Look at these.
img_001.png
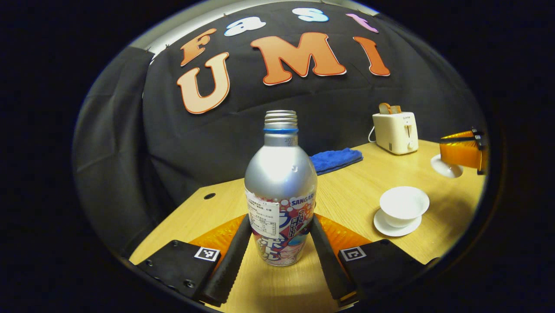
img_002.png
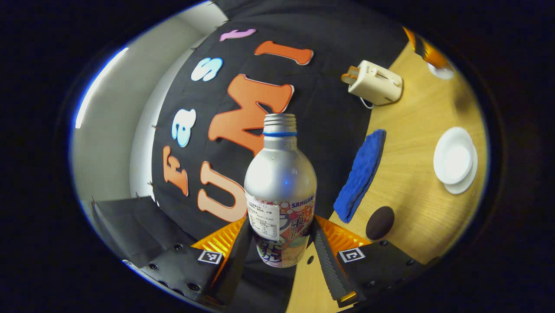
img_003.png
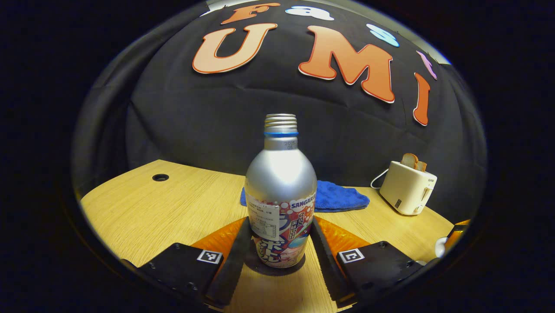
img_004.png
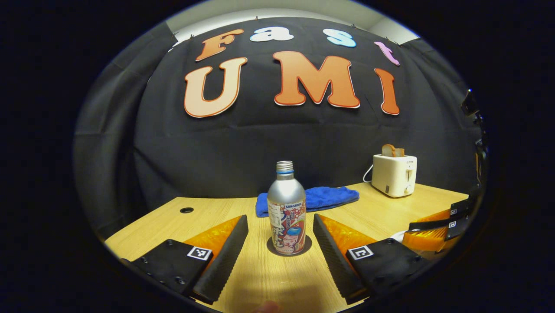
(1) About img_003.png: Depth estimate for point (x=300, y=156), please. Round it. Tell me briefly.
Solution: Roughly 0.10 m from the viewpoint.
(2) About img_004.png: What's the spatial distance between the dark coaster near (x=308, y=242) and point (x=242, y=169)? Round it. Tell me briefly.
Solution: That's roughly 0.34 m.
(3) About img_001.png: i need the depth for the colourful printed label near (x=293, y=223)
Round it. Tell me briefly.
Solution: Estimated at 0.09 m.
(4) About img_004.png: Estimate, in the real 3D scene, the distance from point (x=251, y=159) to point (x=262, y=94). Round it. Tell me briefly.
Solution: I get 0.26 m.
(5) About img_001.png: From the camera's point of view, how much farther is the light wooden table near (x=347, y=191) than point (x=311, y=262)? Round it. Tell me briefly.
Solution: Around 0.14 m deeper.
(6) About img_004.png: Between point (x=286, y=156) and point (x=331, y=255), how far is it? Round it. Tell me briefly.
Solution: approx 0.41 m
